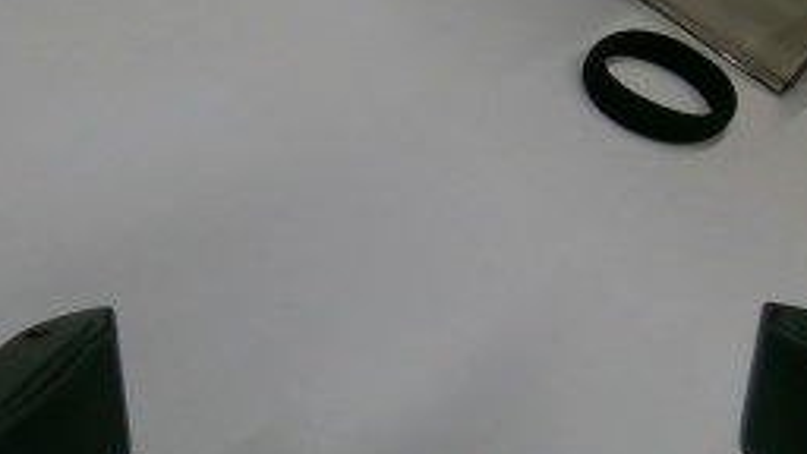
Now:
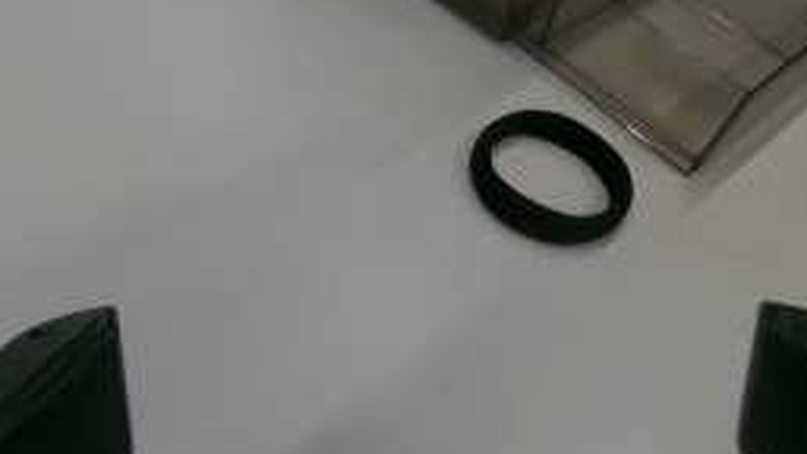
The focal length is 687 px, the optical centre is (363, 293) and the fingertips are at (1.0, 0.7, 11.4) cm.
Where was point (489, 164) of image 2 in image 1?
[604, 70]
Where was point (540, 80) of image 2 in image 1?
[637, 14]
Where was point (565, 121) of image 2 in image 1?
[671, 41]
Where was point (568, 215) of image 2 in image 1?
[681, 113]
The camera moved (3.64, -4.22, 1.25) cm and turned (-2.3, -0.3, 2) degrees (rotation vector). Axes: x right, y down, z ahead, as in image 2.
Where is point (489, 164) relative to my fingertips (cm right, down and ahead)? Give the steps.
Match in image 1: (604, 70)
Lens distortion: small
Without the rotation = (604, 70) rotated by (2.3, 0.3, -2) degrees = (603, 30)
Disparity in y = 30 − 164 = -134 px
Pixels from centre = 30 − 293 = -263 px
Depth = (focal length × move down − pixels from centre × move ahead) / disparity = (687 × (-4.22) − (-263) × 1.25) / (-134) = (-2899.14 − (-328.75)) / (-134) = -2570.39 / (-134) = 19.2 cm
Right of the camera = (x − centre x) × depth / focal length = (489 − 363) × 19.2 / 687 = 3.5 cm
Down from the camera = (y − centre y) × depth / focal length = (164 − 293) × 19.2 / 687 = -3.6 cm
From the fingertips = (right, down, depth) − fingertips = (3.5, -3.6, 19.2) − (1.0, 0.7, 11.4) = (2.5, -4.3, 7.8) cm
Between the fingers? no
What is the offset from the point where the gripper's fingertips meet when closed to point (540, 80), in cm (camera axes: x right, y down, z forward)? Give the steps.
Match in image 1: (637, 14)
Lens distortion: small
Without the rotation = (637, 14) rotated by (2.3, 0.3, -2) degrees = (635, -29)
Disparity in y = -29 − 80 = -109 px
Pixels from centre = -29 − 293 = -322 px
Depth = (focal length × move down − pixels from centre × move ahead) / disparity = (687 × (-4.22) − (-322) × 1.25) / (-109) = (-2899.14 − (-402.5)) / (-109) = -2496.64 / (-109) = 22.9 cm
Right of the camera = (x − centre x) × depth / focal length = (540 − 363) × 22.9 / 687 = 5.9 cm
Down from the camera = (y − centre y) × depth / focal length = (80 − 293) × 22.9 / 687 = -7.1 cm
From the fingertips = (right, down, depth) − fingertips = (5.9, -7.1, 22.9) − (1.0, 0.7, 11.4) = (4.9, -7.8, 11.5) cm
Between the fingers? no
